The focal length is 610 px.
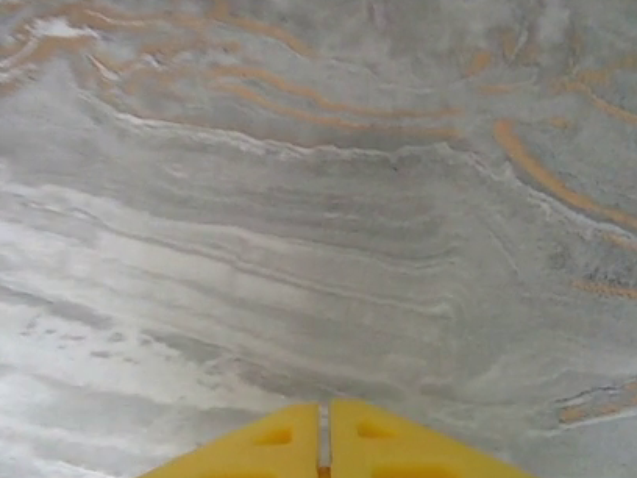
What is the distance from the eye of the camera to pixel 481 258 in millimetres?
103

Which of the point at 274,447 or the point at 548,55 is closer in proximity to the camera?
the point at 274,447

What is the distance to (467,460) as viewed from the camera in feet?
0.242

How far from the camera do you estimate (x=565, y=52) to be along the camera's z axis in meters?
0.100

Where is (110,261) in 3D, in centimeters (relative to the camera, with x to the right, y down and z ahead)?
(-3.6, 0.4, 10.6)

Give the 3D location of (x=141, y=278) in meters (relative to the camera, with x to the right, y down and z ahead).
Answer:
(-0.031, 0.007, 0.106)

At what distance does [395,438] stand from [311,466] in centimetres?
1.3

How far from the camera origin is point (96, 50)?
104mm

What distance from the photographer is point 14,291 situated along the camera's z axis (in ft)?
0.352

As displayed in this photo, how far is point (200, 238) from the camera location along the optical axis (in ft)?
0.344

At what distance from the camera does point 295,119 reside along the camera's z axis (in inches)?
4.05

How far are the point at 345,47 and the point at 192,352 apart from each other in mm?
58

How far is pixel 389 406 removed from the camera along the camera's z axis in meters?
0.105

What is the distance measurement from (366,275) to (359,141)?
2.3 centimetres

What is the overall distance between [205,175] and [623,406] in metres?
0.081

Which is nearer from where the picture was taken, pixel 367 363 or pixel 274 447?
pixel 274 447

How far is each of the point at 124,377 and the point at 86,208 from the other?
0.030 metres

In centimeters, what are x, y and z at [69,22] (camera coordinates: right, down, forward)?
(-4.3, -3.8, 10.4)

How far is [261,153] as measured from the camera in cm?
10.4

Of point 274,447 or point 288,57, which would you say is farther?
point 288,57

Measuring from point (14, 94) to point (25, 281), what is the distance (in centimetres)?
3.3
